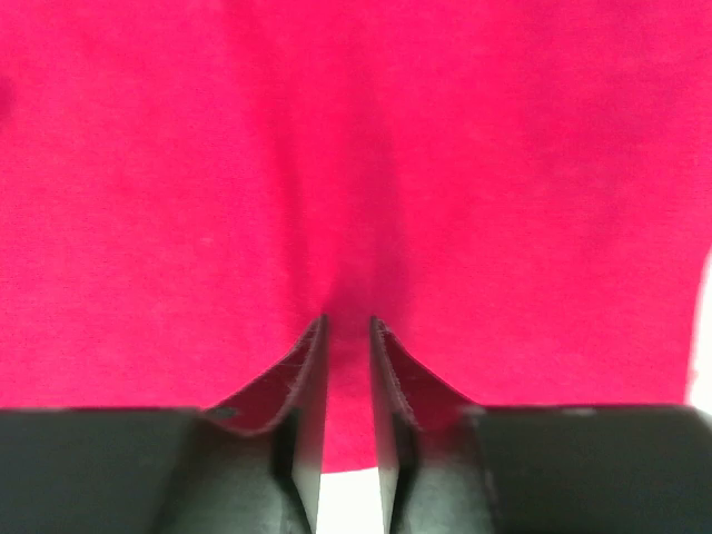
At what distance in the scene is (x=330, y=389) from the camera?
162 millimetres

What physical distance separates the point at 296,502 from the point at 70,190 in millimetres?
124

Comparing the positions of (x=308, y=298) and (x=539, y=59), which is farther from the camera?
(x=308, y=298)

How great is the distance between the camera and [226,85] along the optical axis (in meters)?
0.128

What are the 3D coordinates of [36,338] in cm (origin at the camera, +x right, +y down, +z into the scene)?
(-11.5, 2.6, 15.6)

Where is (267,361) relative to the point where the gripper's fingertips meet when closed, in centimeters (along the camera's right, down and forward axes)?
(-2.9, 1.3, 0.9)

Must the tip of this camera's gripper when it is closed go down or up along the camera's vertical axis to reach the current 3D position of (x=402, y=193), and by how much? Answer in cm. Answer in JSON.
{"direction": "up", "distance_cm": 4.4}

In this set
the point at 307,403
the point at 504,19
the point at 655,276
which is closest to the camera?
the point at 307,403

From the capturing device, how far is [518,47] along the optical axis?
12.3 centimetres

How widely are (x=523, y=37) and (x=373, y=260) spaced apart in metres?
0.079

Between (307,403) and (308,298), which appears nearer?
(307,403)

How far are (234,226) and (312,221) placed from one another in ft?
0.084

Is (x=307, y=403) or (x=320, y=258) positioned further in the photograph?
(x=320, y=258)

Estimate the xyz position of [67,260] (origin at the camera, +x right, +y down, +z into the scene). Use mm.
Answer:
(-97, -2, 146)

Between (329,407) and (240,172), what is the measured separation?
91 mm

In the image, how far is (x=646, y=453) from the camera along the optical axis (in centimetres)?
3.2

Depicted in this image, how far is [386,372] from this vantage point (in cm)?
9.7

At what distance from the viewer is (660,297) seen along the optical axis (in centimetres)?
14.8

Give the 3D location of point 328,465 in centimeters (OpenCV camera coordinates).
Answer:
(-1.0, 7.9, 17.4)

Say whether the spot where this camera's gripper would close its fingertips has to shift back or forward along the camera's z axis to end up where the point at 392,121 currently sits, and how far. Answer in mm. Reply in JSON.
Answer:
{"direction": "back", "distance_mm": 18}

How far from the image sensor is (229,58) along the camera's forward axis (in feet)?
0.411

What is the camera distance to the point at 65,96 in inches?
5.08

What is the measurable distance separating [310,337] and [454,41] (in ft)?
0.308

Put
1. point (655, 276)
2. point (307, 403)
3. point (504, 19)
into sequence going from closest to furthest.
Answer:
point (307, 403) → point (504, 19) → point (655, 276)

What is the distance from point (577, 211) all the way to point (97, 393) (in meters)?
0.183

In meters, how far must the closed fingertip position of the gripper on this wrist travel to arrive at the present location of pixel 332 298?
0.012

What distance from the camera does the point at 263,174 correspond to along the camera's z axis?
5.36 inches
